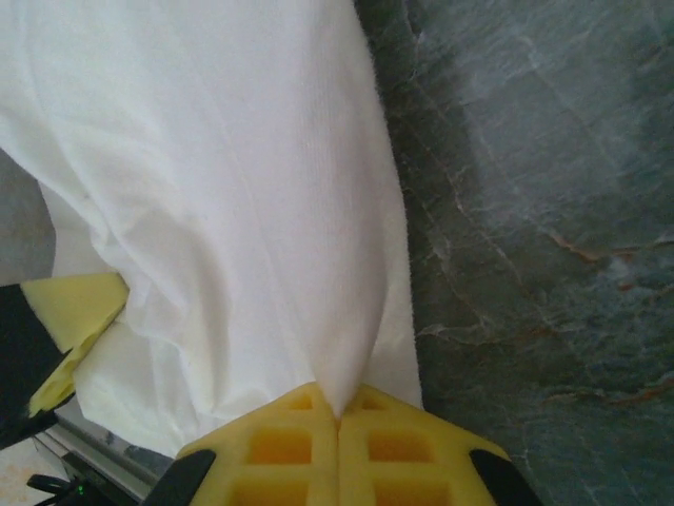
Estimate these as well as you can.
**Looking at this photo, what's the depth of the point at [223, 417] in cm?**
15.0

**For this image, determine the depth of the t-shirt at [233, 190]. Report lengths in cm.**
12.2

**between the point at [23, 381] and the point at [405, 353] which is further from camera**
point at [23, 381]

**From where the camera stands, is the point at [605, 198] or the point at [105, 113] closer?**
point at [605, 198]

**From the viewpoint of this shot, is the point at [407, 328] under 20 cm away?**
yes

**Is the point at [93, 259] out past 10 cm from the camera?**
yes

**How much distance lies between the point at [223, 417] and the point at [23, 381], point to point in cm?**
8.4

